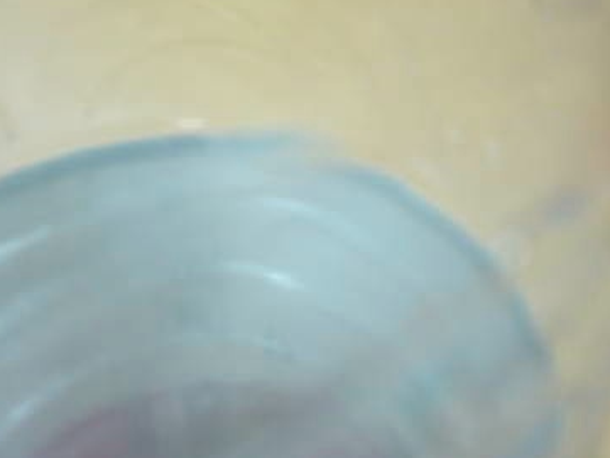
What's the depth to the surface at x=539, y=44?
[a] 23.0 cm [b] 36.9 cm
b
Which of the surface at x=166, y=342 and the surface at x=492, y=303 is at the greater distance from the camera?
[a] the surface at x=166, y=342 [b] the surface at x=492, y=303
b
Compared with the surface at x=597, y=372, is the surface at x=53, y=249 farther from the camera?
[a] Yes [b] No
b
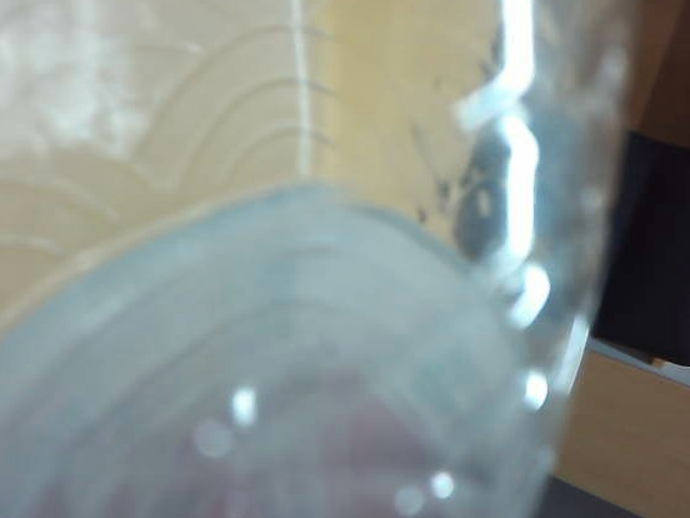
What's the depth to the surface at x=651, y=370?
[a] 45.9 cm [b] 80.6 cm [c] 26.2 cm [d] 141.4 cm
d
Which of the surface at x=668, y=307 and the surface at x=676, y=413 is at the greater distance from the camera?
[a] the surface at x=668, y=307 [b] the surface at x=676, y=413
b
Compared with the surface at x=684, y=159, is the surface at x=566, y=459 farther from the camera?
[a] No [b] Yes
b
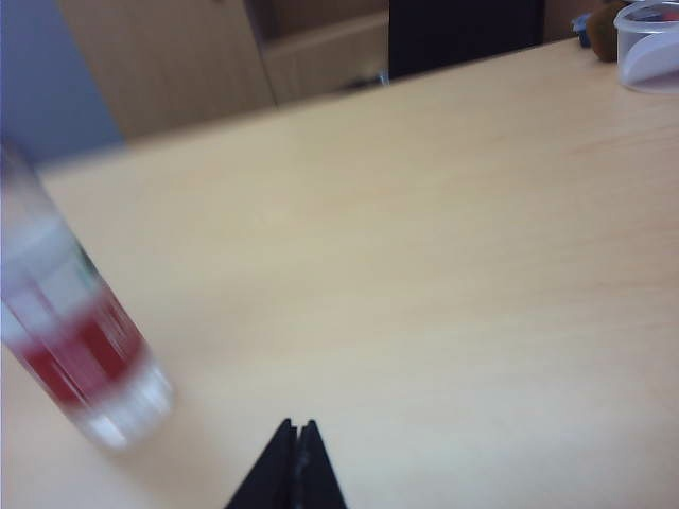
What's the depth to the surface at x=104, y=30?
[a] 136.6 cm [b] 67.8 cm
a
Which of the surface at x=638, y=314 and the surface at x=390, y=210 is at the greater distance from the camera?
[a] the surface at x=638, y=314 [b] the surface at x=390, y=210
b
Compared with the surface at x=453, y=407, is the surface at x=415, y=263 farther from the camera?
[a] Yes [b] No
a
